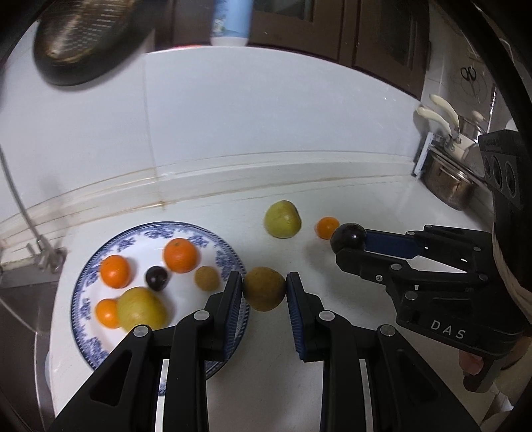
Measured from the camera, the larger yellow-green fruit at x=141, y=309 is 13.9 cm away.
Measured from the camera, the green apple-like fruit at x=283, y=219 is 25.1 cm away.
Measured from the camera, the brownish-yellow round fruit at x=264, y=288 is 11.1 cm away.
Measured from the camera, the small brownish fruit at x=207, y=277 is 19.9 cm away.
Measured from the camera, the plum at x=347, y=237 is 14.6 cm away.
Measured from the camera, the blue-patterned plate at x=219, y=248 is 24.0 cm away.
